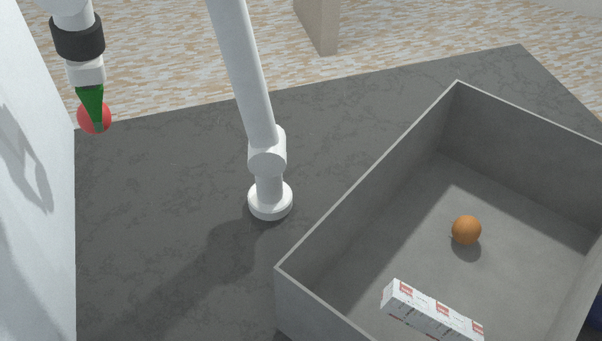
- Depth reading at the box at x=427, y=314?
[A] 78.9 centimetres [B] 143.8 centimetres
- [A]
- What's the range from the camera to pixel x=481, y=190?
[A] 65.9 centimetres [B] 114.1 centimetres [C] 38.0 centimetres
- [B]
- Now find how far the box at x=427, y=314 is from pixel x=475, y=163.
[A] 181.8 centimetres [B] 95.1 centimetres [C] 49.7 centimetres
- [C]
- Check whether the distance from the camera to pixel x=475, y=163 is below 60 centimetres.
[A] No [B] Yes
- [A]
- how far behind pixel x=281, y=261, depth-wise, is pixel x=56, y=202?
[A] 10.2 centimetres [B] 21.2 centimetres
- [B]
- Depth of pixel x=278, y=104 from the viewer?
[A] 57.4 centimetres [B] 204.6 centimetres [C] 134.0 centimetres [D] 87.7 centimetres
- [C]
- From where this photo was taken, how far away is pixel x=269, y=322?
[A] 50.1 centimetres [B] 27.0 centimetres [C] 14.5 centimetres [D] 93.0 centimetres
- [D]
